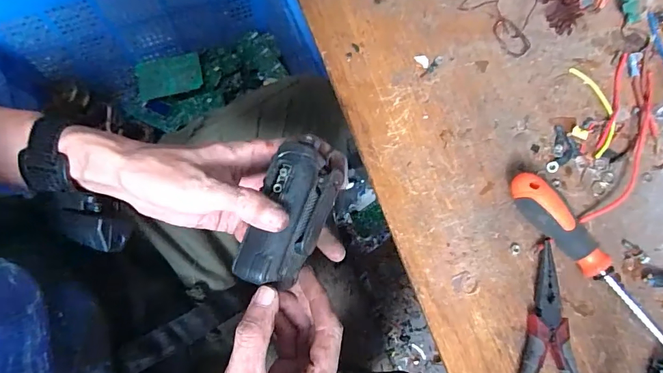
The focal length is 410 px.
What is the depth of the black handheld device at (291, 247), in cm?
27.7
